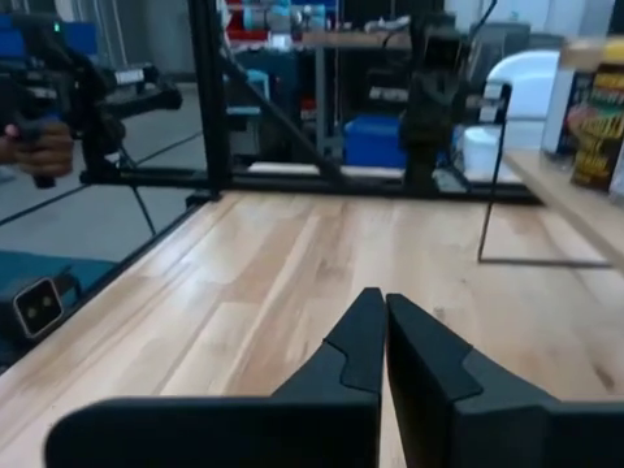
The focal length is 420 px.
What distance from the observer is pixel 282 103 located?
259.4 cm

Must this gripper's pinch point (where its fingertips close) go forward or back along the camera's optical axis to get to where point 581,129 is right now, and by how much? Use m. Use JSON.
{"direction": "forward", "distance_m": 0.209}

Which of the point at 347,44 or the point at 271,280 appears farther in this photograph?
the point at 347,44

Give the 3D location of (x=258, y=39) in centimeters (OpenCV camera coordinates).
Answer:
(-32.2, -117.9, 259.3)

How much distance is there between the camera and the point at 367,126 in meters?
2.22

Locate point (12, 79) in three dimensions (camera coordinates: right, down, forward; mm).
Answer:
(-372, -192, 555)

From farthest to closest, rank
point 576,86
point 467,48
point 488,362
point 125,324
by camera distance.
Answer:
point 467,48 → point 125,324 → point 576,86 → point 488,362

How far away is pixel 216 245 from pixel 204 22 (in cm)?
35.9

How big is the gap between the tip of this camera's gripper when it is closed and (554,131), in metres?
0.35

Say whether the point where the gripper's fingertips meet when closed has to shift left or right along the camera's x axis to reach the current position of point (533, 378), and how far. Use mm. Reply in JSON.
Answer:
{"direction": "right", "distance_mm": 165}

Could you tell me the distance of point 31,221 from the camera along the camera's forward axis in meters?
2.62

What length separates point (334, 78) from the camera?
2852 mm

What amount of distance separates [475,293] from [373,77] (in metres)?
0.30

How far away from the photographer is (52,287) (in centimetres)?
41.6

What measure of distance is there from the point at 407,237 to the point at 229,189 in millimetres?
360

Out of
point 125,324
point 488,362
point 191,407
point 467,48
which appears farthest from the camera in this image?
point 467,48

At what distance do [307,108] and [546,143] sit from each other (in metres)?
2.85

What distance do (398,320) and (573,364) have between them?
1.144 feet

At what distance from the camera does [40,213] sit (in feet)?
8.94

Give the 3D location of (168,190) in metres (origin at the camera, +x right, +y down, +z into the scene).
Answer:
(-0.266, -0.081, 0.812)

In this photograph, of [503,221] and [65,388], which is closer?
[65,388]

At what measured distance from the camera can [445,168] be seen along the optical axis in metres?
0.78

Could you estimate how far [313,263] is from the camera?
528 mm

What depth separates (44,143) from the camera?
0.61 m

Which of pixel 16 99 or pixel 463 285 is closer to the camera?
pixel 463 285

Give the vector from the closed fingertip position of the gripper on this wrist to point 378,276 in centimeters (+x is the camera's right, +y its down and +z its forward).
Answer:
(6.1, 3.1, 38.9)

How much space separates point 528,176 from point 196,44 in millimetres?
554
